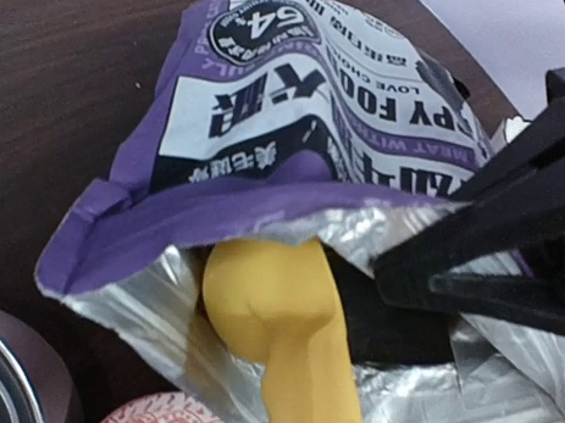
Give me the direct distance from the purple bag at pixel 277,138 to pixel 375,77.
0.107 meters

Estimate the distance from the camera to pixel 375,77.
0.214 meters

Distance from camera: which is greater, the purple bag at pixel 277,138 or pixel 147,260?
the purple bag at pixel 277,138

From pixel 35,246, how far is pixel 498,234?
0.266 meters

